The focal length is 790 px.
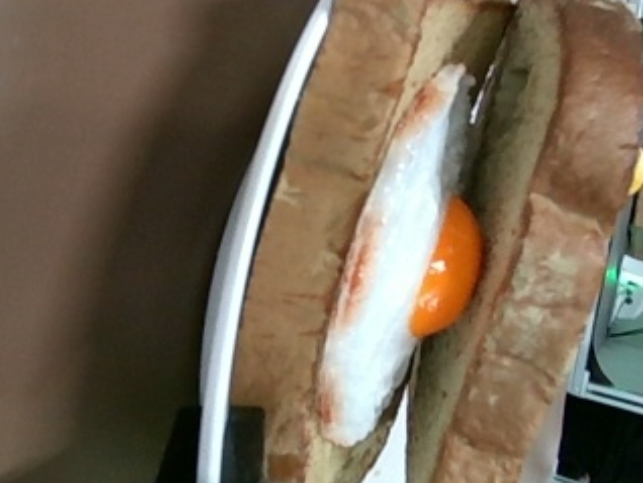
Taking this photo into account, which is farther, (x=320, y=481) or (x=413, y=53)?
(x=320, y=481)

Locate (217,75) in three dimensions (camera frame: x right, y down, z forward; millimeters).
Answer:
(-23, -37, 171)

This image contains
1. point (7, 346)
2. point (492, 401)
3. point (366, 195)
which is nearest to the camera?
point (7, 346)

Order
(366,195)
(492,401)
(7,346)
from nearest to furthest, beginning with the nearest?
(7,346) < (366,195) < (492,401)

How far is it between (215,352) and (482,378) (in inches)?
2.41

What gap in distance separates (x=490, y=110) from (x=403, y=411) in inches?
5.01

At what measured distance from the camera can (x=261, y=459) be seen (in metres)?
0.145

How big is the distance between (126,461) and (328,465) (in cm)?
4.7

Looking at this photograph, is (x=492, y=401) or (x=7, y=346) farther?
(x=492, y=401)

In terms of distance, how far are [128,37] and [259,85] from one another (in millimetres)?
53

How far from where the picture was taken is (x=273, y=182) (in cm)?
15.0

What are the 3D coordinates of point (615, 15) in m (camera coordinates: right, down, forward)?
(0.064, -0.049, 0.170)

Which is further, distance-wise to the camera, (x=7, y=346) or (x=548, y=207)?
(x=548, y=207)

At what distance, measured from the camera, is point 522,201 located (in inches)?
6.46

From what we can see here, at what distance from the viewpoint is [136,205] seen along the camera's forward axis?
154mm

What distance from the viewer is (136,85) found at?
0.146 m

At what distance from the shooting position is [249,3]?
0.177 meters

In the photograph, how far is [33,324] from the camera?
0.442ft

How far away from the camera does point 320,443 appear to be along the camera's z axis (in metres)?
0.176

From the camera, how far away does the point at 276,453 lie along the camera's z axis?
16.2cm

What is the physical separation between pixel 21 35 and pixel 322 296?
7.3cm

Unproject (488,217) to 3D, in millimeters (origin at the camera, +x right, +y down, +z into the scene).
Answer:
(38, -6, 181)

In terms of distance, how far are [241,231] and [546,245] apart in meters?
0.063
